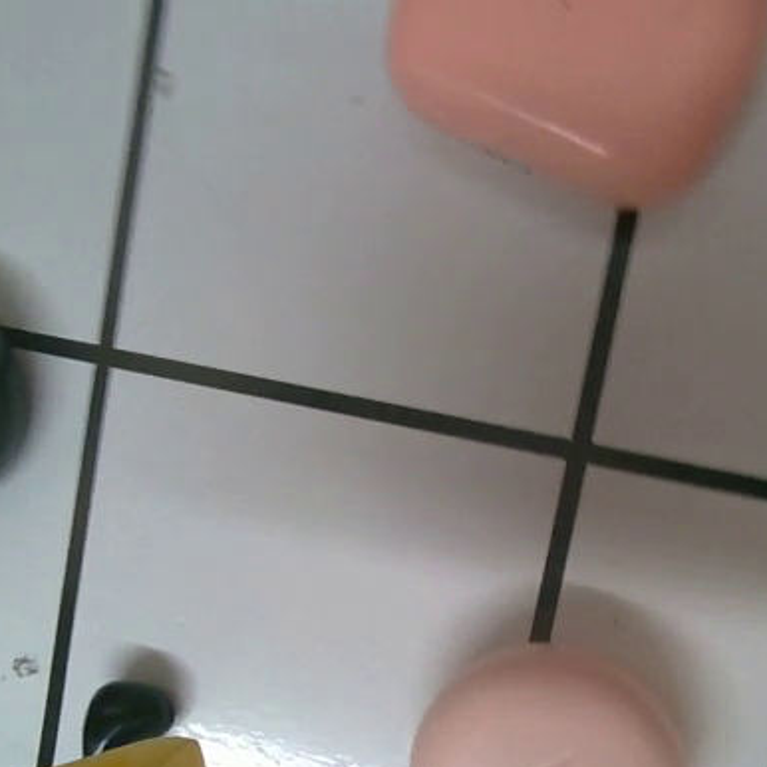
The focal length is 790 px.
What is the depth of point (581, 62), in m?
0.122
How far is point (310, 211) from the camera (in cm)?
15.2
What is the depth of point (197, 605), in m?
0.162
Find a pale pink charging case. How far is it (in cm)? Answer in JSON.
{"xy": [614, 98], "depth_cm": 12.2}
